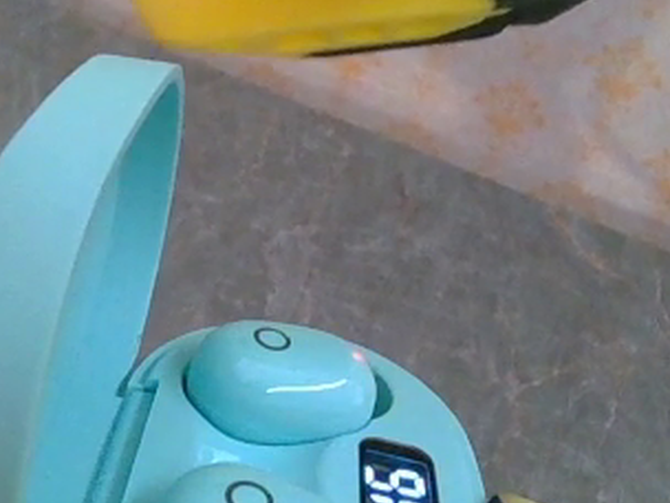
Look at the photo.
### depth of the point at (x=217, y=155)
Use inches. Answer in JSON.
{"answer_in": 25.3}

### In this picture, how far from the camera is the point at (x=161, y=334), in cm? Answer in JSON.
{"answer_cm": 48.9}

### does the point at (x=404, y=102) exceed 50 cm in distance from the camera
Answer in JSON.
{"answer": true}

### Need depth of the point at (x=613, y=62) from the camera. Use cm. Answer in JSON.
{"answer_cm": 66.8}

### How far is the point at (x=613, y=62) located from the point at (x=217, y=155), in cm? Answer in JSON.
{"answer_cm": 30.6}

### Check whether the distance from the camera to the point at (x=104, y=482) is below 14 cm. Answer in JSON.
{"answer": true}

